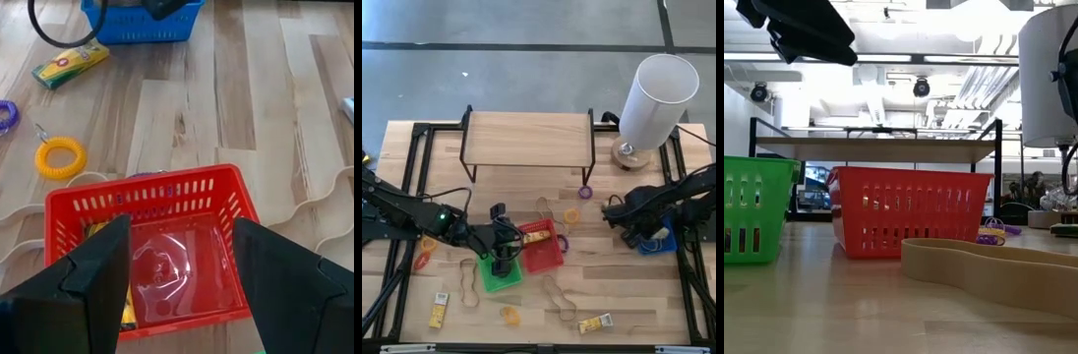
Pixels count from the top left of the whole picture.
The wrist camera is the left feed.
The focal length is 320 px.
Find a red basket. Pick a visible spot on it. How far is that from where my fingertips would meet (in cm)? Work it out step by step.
Where the fingertips would meet: at (181, 235), depth ≈ 11.0 cm
Red basket: at (150, 212), depth ≈ 28.1 cm
Forward = object depth - fingertip depth = 28.1 - 11.0 = 17.1 cm
Right of the fingertips ≈ -1.2 cm
Down from the fingertips ≈ 1.0 cm
Distance = sqrt(forward^2 + right^2 + down^2) = sqrt(17.1^2 + (-1.2)^2 + 1.0^2) = 17.2 cm
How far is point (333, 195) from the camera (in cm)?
30.3
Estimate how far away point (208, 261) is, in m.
0.27
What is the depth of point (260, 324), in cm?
8.7
